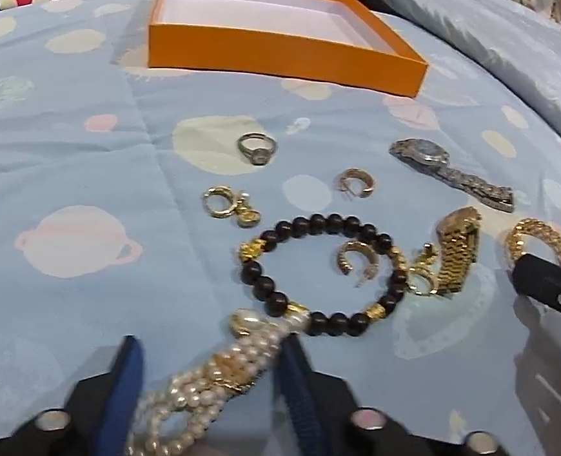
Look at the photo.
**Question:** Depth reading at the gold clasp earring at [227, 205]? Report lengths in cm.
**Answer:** 17.5 cm

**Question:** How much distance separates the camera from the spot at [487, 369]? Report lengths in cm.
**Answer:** 14.5 cm

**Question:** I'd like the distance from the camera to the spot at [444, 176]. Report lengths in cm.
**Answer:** 22.8 cm

